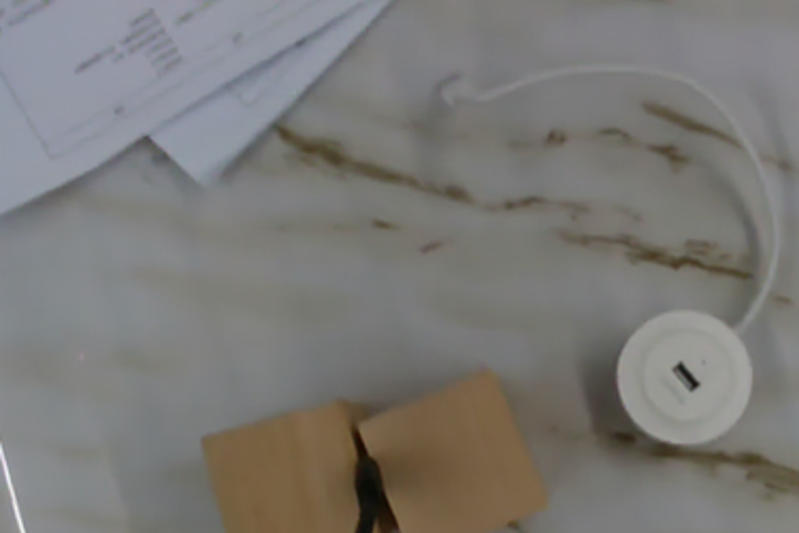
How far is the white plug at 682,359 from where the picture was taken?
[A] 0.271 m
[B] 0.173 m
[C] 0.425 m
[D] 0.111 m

[C]

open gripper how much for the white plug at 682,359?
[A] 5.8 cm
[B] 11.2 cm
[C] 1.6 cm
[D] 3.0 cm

[A]

